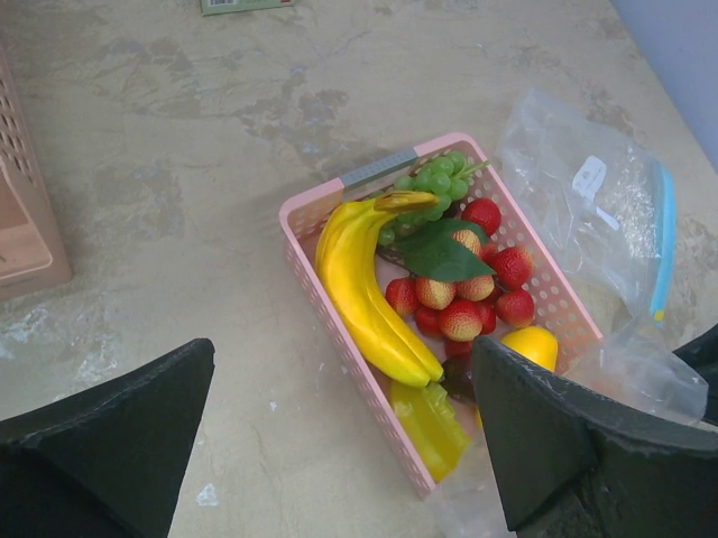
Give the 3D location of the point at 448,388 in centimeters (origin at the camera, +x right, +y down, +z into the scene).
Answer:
(7.3, 10.1, 38.2)

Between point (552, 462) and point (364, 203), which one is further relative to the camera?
point (364, 203)

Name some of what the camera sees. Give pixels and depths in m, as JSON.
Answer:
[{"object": "green grapes", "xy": [434, 176], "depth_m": 0.380}]

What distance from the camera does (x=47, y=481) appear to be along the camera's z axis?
70mm

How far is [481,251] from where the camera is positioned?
38.0cm

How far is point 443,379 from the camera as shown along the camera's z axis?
382mm

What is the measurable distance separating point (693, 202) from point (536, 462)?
0.670 metres

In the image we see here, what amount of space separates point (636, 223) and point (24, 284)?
0.661 m

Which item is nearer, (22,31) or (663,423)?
(663,423)

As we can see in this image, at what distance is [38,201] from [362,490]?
0.364 m

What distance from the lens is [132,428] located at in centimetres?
9.6

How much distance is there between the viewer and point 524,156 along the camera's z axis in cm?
53.4

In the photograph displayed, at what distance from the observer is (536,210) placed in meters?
0.484

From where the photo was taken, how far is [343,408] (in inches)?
15.59

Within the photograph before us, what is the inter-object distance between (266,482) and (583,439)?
34.4cm

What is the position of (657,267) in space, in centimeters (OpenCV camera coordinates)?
(35.7, -0.7, 52.6)

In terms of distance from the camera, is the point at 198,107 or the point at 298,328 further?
the point at 198,107

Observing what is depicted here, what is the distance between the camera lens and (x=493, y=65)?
0.578 metres
